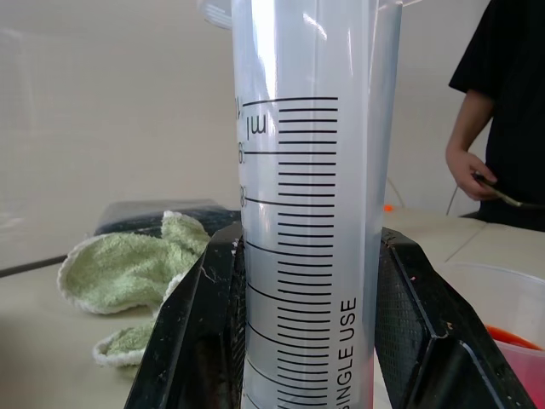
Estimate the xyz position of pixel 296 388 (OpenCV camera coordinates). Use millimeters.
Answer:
(6, 44, 80)

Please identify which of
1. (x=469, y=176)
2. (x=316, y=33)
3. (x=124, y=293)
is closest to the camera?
(x=316, y=33)

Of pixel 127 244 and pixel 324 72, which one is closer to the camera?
pixel 324 72

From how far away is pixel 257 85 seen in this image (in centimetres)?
7.0

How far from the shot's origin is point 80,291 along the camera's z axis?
14.01 inches

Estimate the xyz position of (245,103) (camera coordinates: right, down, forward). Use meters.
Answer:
(-0.006, -0.022, 0.073)

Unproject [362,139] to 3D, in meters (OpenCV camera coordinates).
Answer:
(0.018, -0.013, 0.068)

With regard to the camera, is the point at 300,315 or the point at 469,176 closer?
the point at 300,315

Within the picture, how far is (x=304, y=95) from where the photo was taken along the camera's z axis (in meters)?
0.07

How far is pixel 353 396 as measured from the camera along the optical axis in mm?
81

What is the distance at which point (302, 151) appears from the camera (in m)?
0.07

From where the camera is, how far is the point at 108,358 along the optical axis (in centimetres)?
24.5

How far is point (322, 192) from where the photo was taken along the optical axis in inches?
2.71

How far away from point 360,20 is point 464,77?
100.4 cm

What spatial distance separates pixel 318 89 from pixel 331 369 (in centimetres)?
6.3

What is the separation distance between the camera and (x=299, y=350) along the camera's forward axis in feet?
0.26

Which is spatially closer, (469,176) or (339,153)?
(339,153)

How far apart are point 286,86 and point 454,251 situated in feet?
1.88

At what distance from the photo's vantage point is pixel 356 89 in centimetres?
6.6

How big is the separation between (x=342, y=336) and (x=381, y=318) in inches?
0.40

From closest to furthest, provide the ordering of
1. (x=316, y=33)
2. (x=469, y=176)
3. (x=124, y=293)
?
(x=316, y=33) < (x=124, y=293) < (x=469, y=176)
